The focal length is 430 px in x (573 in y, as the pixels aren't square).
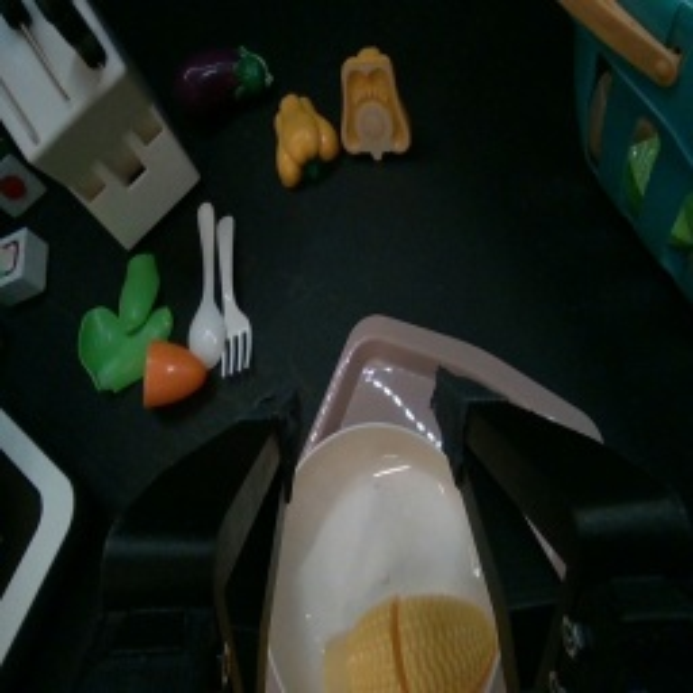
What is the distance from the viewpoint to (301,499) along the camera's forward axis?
0.226 metres

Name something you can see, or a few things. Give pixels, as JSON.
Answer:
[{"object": "pink tray", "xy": [369, 404]}]

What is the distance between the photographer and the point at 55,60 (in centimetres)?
24.7

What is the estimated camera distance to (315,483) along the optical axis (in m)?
0.228

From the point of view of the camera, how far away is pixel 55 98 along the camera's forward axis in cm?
24.5

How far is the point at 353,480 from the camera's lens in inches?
9.01

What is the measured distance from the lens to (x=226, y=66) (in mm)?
325

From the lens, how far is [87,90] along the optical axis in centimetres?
24.3
